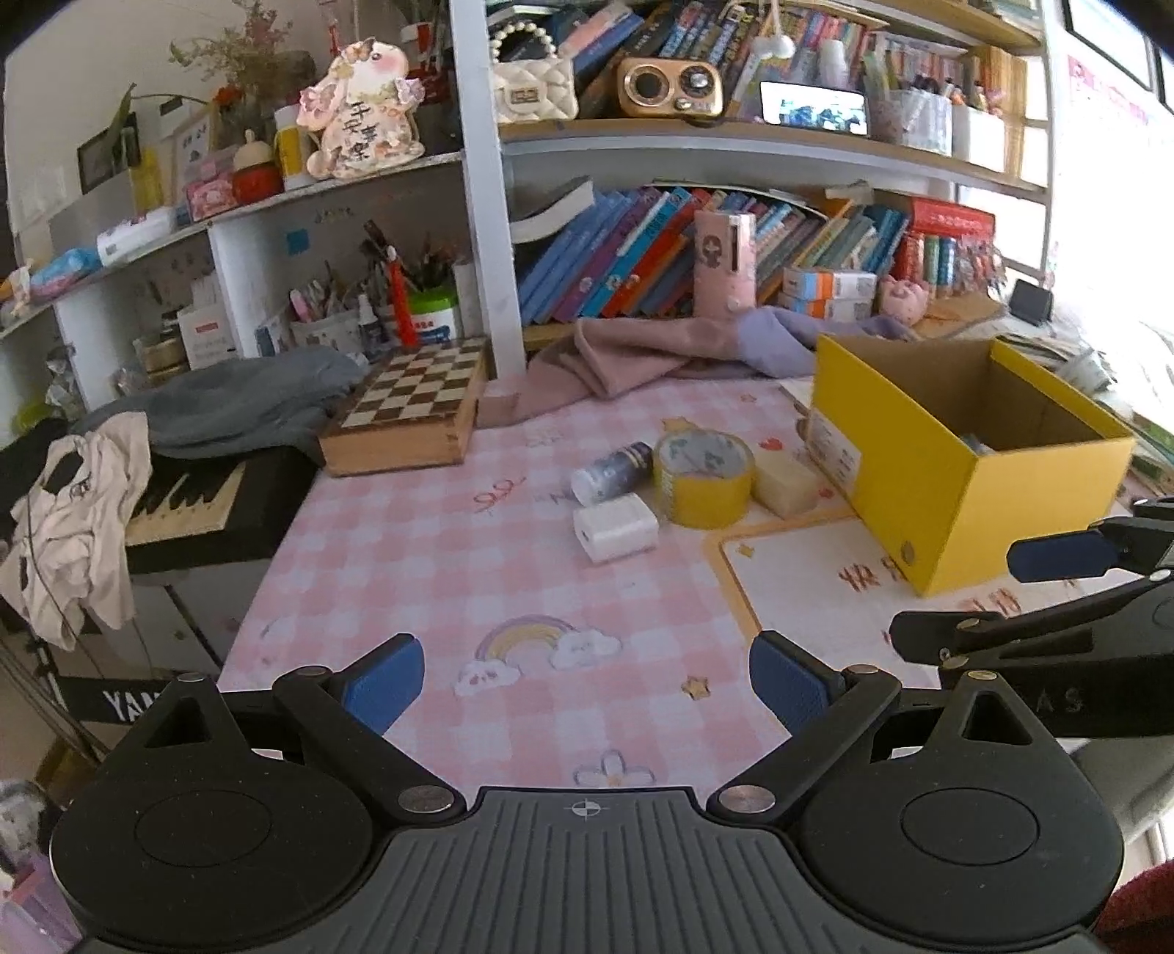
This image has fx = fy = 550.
Q: The yellow tape roll at pixel (703, 472) width (cm)? Number only.
A: 7.7
Q: Tell me the distance from the viewpoint to the yellow tape roll at pixel (703, 472). In cm, please. Number only.
A: 44.3
